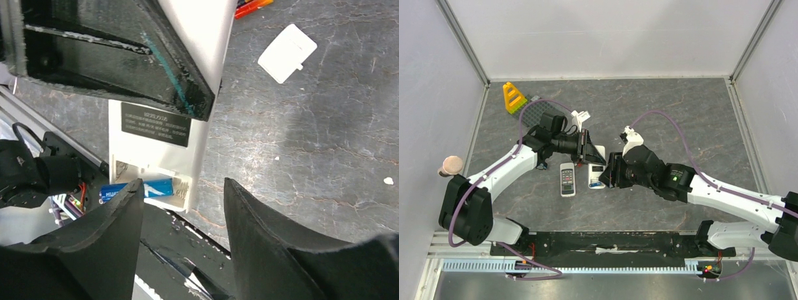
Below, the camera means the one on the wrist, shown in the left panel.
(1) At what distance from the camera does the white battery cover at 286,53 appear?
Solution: 0.289 metres.
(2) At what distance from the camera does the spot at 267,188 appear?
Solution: 0.308 metres.
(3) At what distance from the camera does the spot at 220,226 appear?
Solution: 0.337 metres.
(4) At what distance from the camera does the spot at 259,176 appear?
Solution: 0.311 metres.
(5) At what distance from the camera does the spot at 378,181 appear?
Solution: 0.257 metres.
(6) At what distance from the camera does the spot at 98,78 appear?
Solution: 0.127 metres.
